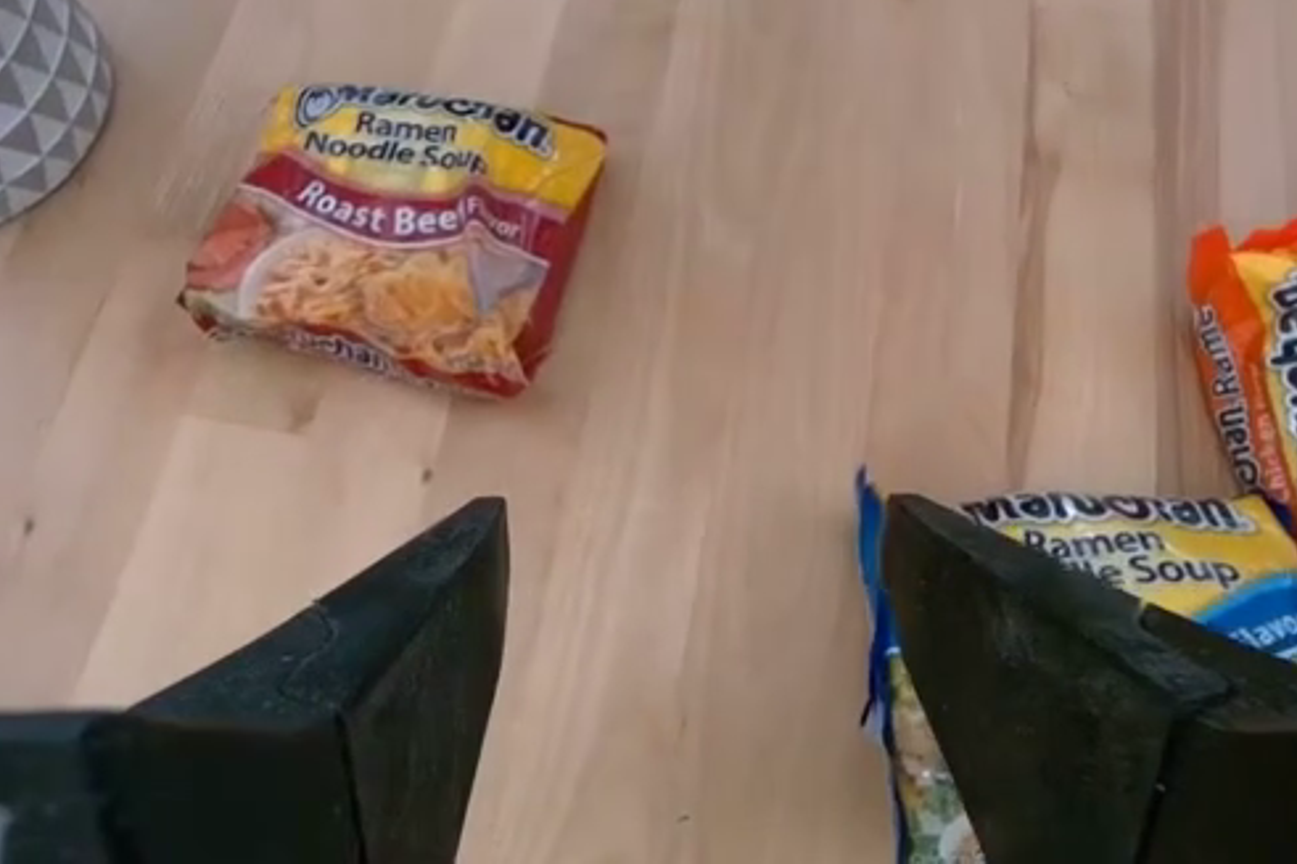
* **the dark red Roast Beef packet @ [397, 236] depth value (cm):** 28.2
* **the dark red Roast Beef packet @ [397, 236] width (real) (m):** 0.116
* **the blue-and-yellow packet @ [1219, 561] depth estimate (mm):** 229
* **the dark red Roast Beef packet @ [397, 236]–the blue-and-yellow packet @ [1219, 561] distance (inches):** 10.2
